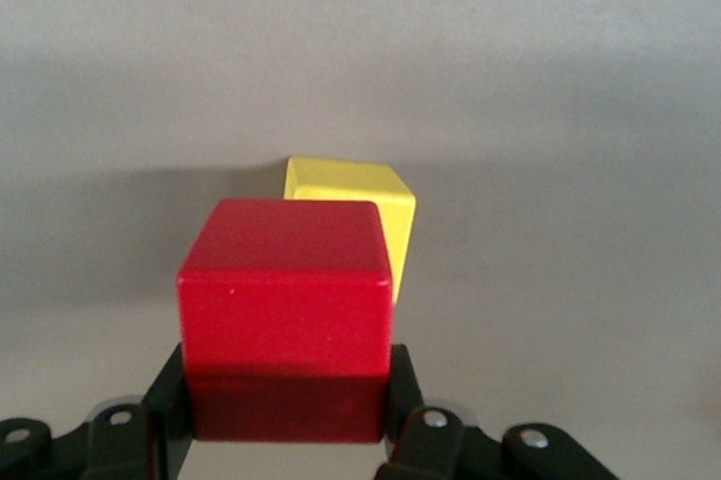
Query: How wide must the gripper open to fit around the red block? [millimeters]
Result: approximately 49 mm
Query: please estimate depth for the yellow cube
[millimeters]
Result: approximately 230 mm
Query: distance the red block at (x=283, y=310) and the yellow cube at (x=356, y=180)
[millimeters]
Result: approximately 115 mm
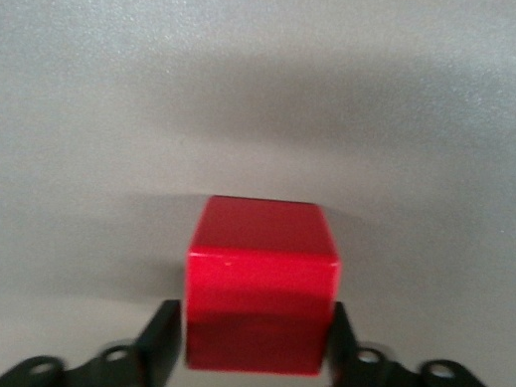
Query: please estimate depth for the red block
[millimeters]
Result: approximately 125 mm
